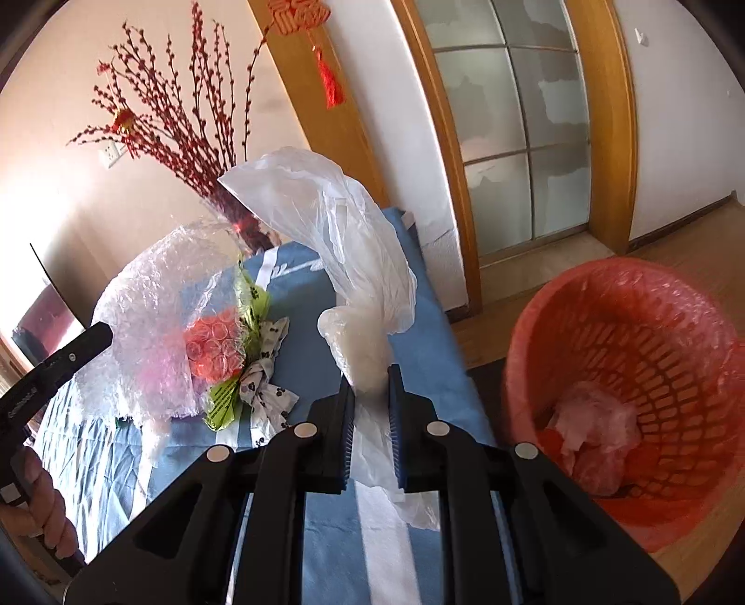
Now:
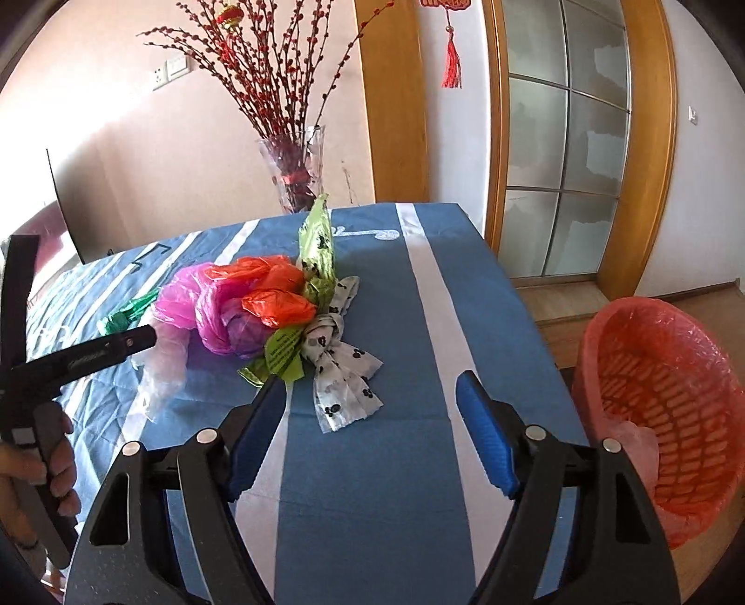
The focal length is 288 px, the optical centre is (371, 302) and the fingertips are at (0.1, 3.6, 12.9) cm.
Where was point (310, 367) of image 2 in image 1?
[248, 408]
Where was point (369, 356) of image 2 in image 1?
[288, 393]
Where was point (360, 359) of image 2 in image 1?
[282, 396]
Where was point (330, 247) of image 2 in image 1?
[262, 295]
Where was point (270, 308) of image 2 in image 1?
[207, 368]
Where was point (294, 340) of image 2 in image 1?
[230, 390]
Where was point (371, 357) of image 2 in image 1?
[290, 393]
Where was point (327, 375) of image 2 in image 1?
[257, 415]
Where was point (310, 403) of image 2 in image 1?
[249, 438]
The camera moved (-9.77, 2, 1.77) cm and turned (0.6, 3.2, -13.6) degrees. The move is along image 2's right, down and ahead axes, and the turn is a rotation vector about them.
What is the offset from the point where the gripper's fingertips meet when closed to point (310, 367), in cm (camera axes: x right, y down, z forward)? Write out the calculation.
Match in image 1: (248, 408)
Lens distortion: too large to triangulate
Depth by eye ≈ 20.8 cm
Right of the camera ≈ -4.6 cm
Down from the camera ≈ 4.8 cm
Offset = (right, down, depth) - fingertips = (-4.6, 4.8, 20.8) - (0.1, 3.6, 12.9) = (-4.7, 1.2, 7.9) cm
Is that point where the fingertips would close? no
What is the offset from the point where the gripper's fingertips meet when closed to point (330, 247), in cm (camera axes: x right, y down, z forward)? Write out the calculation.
Match in image 1: (262, 295)
Lens distortion: too large to triangulate
Depth by eye ≈ 24.5 cm
Right of the camera = (x - centre x) · depth / focal length = (330 - 371) · 24.5 / 288 = -3.5 cm
Down from the camera = (y - centre y) · depth / focal length = (247 - 302) · 24.5 / 288 = -4.7 cm
Offset = (right, down, depth) - fingertips = (-3.5, -4.7, 24.5) - (0.1, 3.6, 12.9) = (-3.6, -8.3, 11.6) cm
Is that point where the fingertips would close? no
